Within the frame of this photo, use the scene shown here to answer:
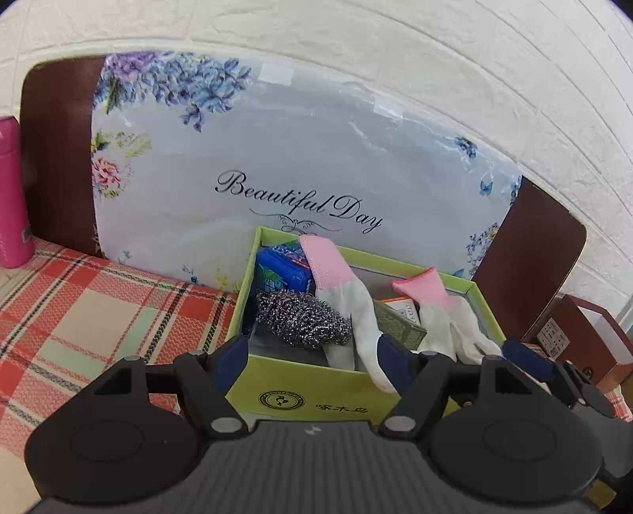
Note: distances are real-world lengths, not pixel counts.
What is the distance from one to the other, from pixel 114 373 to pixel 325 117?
9.74 inches

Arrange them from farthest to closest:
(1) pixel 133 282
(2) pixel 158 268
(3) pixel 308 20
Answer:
(2) pixel 158 268 → (1) pixel 133 282 → (3) pixel 308 20

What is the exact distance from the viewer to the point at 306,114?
9.31 inches

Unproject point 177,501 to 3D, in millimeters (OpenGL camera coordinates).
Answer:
(-24, -41, -35)

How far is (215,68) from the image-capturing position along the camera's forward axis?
20.9 cm

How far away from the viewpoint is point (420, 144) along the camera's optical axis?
25.3 cm

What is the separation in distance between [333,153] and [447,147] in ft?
0.381

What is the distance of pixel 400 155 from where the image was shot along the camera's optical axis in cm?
25.9

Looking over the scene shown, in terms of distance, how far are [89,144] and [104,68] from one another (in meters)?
0.087

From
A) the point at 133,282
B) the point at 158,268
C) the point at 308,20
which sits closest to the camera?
the point at 308,20

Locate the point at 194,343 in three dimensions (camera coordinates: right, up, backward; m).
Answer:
(-0.114, -0.073, -0.263)

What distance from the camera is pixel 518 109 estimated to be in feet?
0.790

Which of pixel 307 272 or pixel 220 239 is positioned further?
pixel 220 239

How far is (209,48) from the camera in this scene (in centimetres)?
21.2

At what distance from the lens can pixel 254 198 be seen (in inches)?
11.09

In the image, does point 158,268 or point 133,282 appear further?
point 158,268

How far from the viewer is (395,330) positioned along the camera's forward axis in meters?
0.226

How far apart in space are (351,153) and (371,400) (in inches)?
8.47

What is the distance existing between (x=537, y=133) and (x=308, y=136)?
28.6cm

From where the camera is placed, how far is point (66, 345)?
7.91 inches

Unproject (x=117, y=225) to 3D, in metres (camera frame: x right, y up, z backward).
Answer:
(-0.230, 0.050, -0.290)

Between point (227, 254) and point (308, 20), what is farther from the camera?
point (227, 254)
